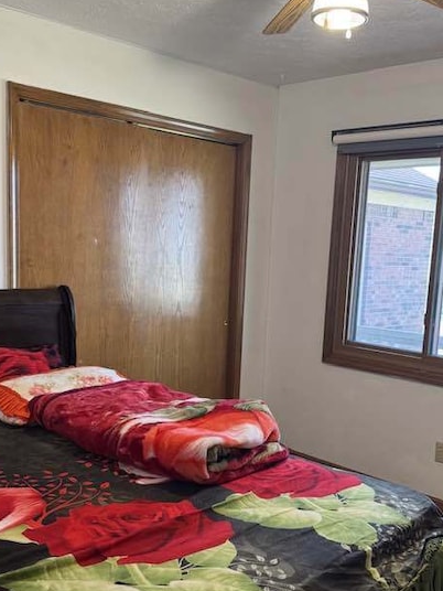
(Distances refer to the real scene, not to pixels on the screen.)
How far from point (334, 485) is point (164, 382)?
6.87ft

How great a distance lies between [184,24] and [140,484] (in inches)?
87.6

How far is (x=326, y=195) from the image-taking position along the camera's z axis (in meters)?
4.13

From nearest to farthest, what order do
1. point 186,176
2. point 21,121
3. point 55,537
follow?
1. point 55,537
2. point 21,121
3. point 186,176

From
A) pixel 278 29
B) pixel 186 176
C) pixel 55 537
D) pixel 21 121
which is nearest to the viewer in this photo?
pixel 55 537

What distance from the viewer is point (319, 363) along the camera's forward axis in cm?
419

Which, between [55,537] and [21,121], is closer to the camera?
[55,537]

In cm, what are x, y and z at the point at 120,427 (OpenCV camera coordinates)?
(-33, 43, 212)

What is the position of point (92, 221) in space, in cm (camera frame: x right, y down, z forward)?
(-69, -39, 354)

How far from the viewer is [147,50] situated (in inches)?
143

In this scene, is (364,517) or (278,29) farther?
(278,29)

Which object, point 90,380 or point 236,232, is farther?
point 236,232

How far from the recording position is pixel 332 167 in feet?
13.4

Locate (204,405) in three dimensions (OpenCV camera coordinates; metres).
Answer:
(-0.06, 0.40, 2.36)

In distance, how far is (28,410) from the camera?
2.50 m

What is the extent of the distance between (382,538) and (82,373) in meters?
1.55

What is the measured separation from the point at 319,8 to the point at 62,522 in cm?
162

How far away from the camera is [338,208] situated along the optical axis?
4053mm

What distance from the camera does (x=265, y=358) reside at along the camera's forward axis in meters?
4.51

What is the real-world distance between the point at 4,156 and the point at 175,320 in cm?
138

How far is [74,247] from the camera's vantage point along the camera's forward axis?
11.4 ft

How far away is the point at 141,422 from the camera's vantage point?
2111 millimetres

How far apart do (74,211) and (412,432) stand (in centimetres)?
223
